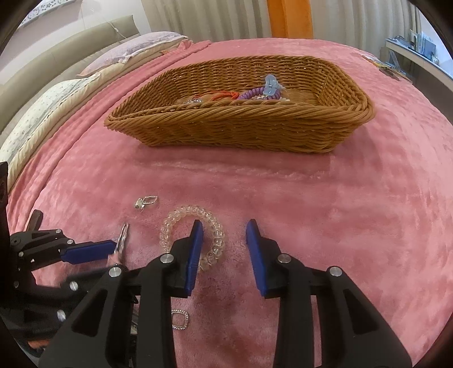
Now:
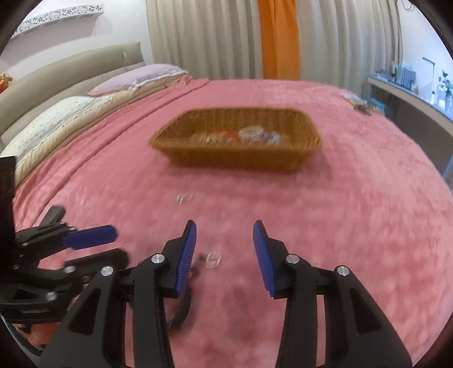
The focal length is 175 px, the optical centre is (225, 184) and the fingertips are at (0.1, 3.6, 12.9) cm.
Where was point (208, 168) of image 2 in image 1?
[187, 149]
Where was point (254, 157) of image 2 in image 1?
[259, 128]
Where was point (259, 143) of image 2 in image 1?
[266, 102]
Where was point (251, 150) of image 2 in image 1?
[253, 114]
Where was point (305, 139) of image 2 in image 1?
[340, 98]
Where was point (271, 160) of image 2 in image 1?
[286, 133]
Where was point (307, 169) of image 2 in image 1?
[343, 149]
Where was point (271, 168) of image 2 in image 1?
[287, 147]
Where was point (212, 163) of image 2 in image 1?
[192, 141]
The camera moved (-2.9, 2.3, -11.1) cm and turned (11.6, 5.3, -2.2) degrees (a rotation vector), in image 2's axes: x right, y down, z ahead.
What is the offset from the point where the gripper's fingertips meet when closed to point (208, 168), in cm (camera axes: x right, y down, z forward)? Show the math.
Match in image 1: (187, 149)
Lens distortion: small
Without the rotation = (187, 149) rotated by (-11.6, -5.3, 2.2) degrees = (171, 183)
Parallax in x = 171 - 208 = -37 px
Pixels from centre = 171 - 225 = -54 px
Depth = (focal length · move right - pixels from centre · move ahead) / parallax = (175 · (-2.9) - (-54) · (-11.1)) / (-37) = (-507.5 - 599.4) / (-37) = -1106.9 / (-37) = 29.9 cm
Right of the camera = (x - centre x) · depth / focal length = (208 - 225) · 29.9 / 175 = -2.9 cm
Down from the camera = (y - centre y) · depth / focal length = (168 - 184) · 29.9 / 175 = -2.7 cm
Offset = (right, down, depth) - fingertips = (-2.9, -2.7, 29.9) - (0.1, 3.6, 12.9) = (-3.0, -6.3, 17.0) cm
Would closing now pinch that exact spot? no
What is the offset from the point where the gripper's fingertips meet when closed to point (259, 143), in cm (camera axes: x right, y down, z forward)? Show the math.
Match in image 1: (266, 102)
Lens distortion: large, but it has little effect on this depth
Without the rotation = (266, 102) rotated by (-11.6, -5.3, 2.2) degrees = (249, 144)
Parallax in x = 249 - 259 = -10 px
Pixels from centre = 249 - 225 = 24 px
Depth = (focal length · move right - pixels from centre · move ahead) / parallax = (175 · (-2.9) - 24 · (-11.1)) / (-10) = (-507.5 - (-266.4)) / (-10) = -241.1 / (-10) = 24.1 cm
Right of the camera = (x - centre x) · depth / focal length = (259 - 225) · 24.1 / 175 = 4.7 cm
Down from the camera = (y - centre y) · depth / focal length = (143 - 184) · 24.1 / 175 = -5.6 cm
Offset = (right, down, depth) - fingertips = (4.7, -5.6, 24.1) - (0.1, 3.6, 12.9) = (4.6, -9.2, 11.2) cm
Would closing now pinch that exact spot? no
